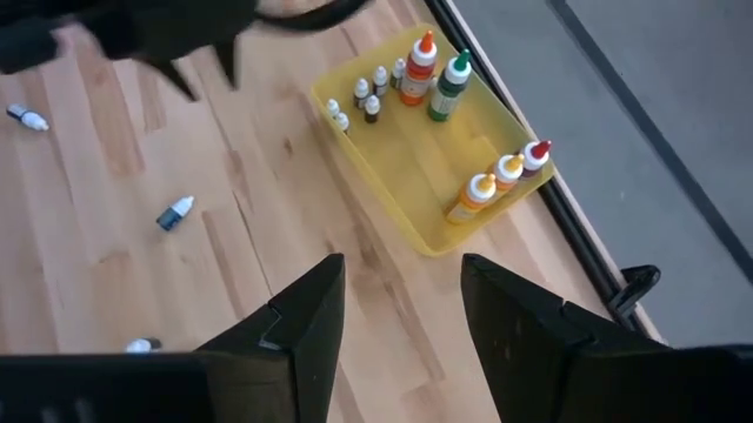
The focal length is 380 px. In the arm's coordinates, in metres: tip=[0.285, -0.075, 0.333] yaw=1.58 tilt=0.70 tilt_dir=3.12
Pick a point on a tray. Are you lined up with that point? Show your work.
Tray: pixel (379, 176)
Going straight down, the gripper lands at: (374, 325)
Error right in the picture ≈ 0.006 m
Error up in the picture ≈ 0.182 m
Picture right, in the arm's axes = (cos(yaw), sin(yaw)) = (cos(1.58), sin(1.58)) = (-0.009, 1.000)
Picture up, in the arm's axes = (-sin(yaw), cos(yaw)) = (-1.000, -0.009)
Move = error right × picture right + error up × picture up = 0.006 × (-0.009, 1.000) + 0.182 × (-1.000, -0.009) = (-0.182, 0.004) m
New position = tip + move = (0.285, -0.075) + (-0.182, 0.004) = (0.103, -0.071) m
Length of the move = √((-0.182)² + 0.004²) = 0.182 m
Lined up (within 0.02 m)? 0.182 ≥ 0.02, so no
